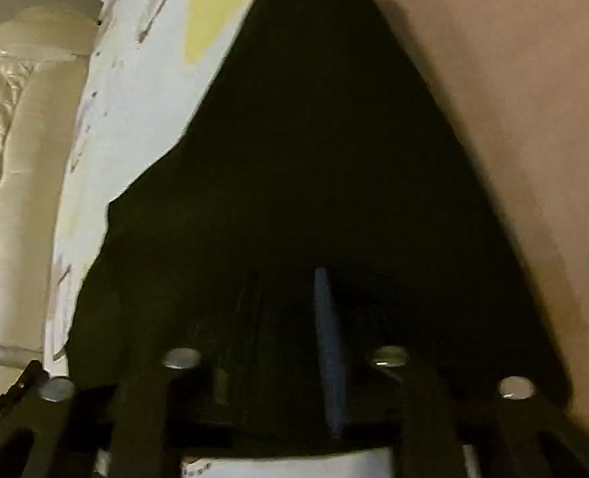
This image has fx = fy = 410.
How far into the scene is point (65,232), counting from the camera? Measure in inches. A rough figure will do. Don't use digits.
Thirty-seven inches

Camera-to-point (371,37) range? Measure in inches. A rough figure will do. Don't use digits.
Five inches

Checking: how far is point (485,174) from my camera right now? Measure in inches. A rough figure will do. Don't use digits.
Four inches

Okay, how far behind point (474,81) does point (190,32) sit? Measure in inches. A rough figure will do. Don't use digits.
Ten inches

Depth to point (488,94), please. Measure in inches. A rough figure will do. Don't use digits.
Four inches

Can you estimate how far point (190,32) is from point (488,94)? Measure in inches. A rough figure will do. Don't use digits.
Thirteen inches

